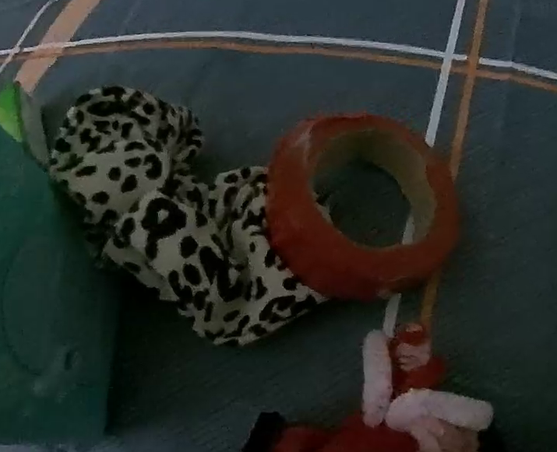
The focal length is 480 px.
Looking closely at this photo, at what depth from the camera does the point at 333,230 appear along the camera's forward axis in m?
0.12

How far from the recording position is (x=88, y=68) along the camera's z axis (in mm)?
212

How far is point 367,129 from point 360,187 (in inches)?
0.83

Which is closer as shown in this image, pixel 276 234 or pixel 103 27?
pixel 276 234

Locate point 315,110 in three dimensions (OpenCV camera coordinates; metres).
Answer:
(0.012, -0.042, 0.171)

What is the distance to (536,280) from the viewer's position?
12.7 centimetres

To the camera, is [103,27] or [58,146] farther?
[103,27]

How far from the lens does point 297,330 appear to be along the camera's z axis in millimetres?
136

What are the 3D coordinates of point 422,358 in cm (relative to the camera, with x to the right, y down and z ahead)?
(3.3, 3.1, 10.5)

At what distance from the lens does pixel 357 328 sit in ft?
0.44

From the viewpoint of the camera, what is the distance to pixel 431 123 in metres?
0.16

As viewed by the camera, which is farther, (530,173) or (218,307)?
(530,173)

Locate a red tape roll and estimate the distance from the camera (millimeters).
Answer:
(361,206), 149 millimeters

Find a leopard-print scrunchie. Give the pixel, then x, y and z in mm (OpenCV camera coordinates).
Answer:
(174,210), at (-25, -4, 115)

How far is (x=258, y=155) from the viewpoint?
0.546 ft

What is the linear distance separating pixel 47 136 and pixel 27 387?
12.9 cm

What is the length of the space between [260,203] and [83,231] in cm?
5.1

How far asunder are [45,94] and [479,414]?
22.8 centimetres

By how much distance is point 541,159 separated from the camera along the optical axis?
0.14m
